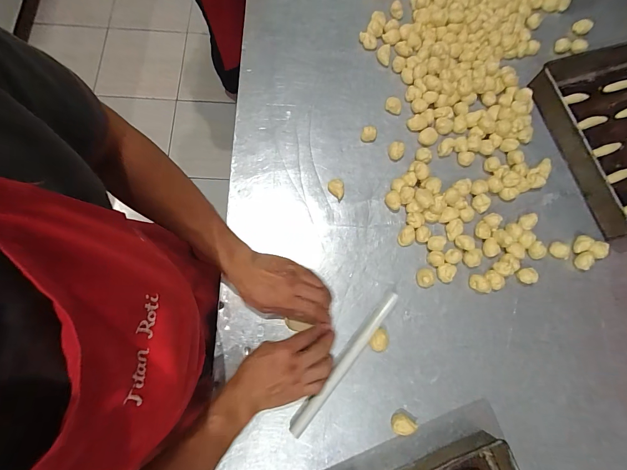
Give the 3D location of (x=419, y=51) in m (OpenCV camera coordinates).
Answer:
(0.220, -0.381, 0.686)

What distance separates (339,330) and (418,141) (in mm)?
387

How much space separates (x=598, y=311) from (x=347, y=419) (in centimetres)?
47.4

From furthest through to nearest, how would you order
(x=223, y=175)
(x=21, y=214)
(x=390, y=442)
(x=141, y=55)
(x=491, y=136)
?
(x=141, y=55) → (x=223, y=175) → (x=491, y=136) → (x=390, y=442) → (x=21, y=214)

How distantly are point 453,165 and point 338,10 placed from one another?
427 millimetres

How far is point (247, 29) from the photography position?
70.1 cm

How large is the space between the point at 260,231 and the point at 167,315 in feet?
0.988

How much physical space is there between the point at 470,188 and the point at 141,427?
23.74 inches

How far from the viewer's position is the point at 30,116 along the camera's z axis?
0.717 feet

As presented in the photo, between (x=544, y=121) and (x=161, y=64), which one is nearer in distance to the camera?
(x=544, y=121)

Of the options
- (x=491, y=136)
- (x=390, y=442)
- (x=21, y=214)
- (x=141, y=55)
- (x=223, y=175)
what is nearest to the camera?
(x=21, y=214)

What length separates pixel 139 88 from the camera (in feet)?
6.292

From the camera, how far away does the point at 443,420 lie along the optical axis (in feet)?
1.726

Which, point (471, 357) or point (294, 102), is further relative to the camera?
point (294, 102)

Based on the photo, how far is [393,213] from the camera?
0.613m

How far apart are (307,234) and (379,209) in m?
0.141

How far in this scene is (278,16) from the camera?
711 mm

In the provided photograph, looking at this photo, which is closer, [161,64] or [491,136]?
[491,136]

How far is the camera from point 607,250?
1.958ft

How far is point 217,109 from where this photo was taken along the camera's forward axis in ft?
5.344

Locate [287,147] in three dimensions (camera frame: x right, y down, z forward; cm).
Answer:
(-4.9, -16.9, 63.5)

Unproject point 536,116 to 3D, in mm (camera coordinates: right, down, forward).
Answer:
(450, -240, 669)

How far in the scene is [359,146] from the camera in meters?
0.644
